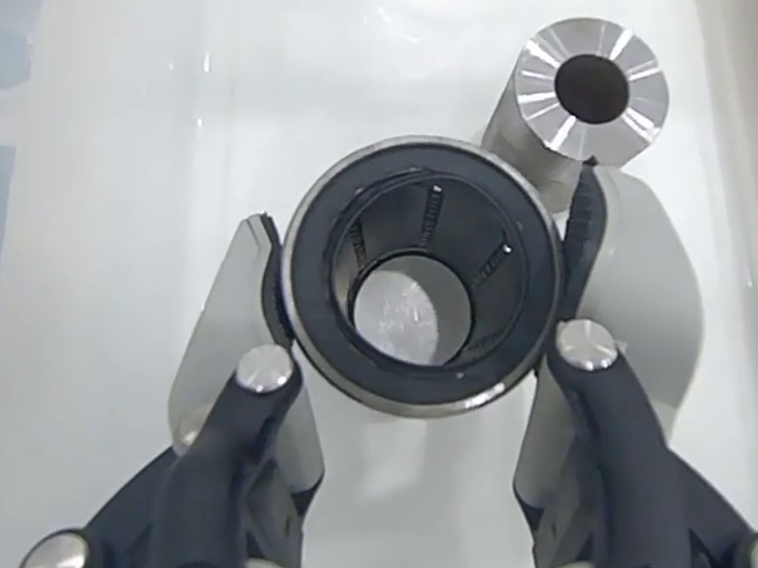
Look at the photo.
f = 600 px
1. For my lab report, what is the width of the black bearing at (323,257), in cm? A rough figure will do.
Roughly 5 cm
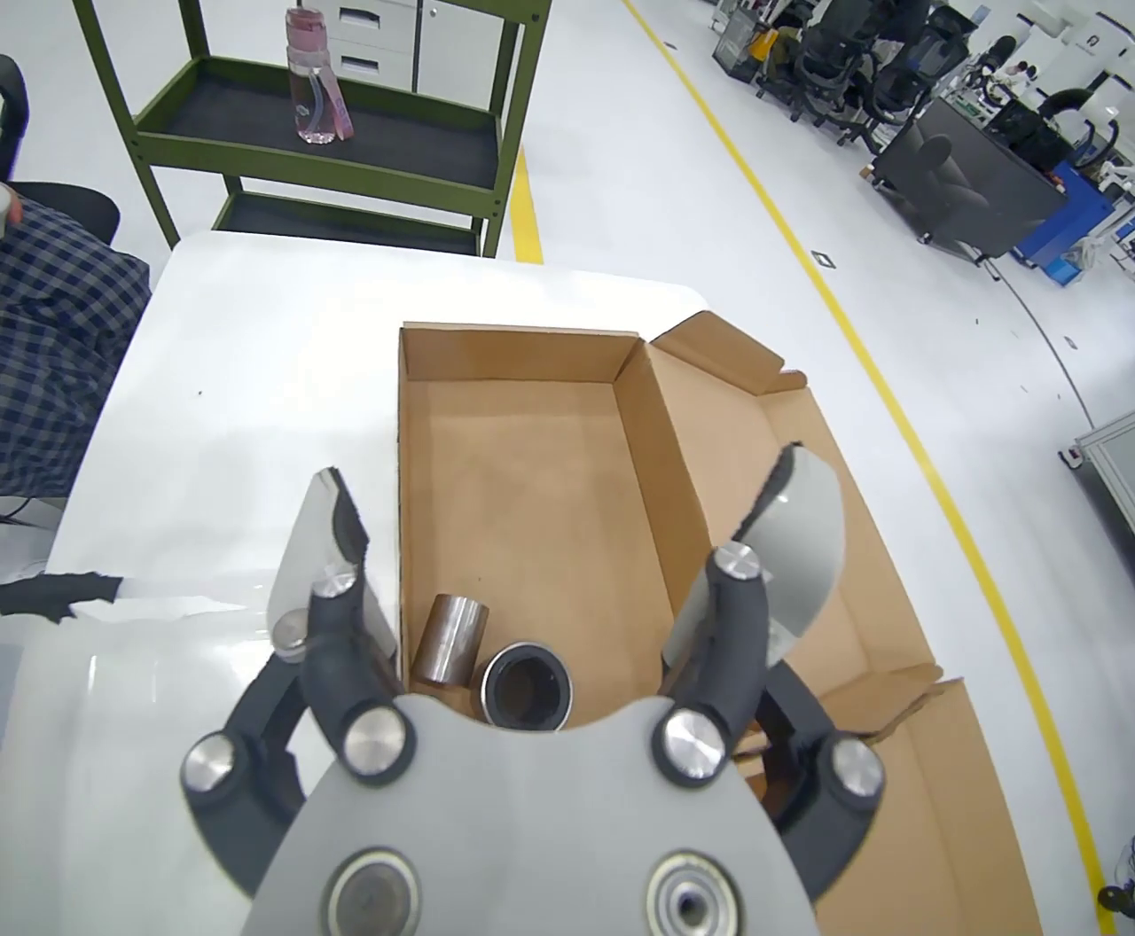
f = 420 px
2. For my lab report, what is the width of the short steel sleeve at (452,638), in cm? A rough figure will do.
Roughly 4 cm
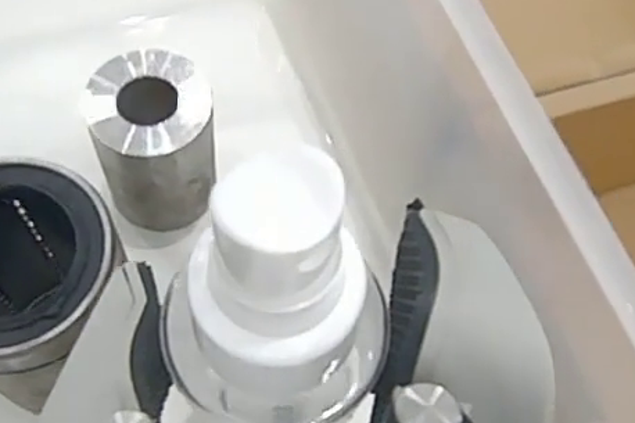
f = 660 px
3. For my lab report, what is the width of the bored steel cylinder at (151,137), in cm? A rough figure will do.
Roughly 3 cm
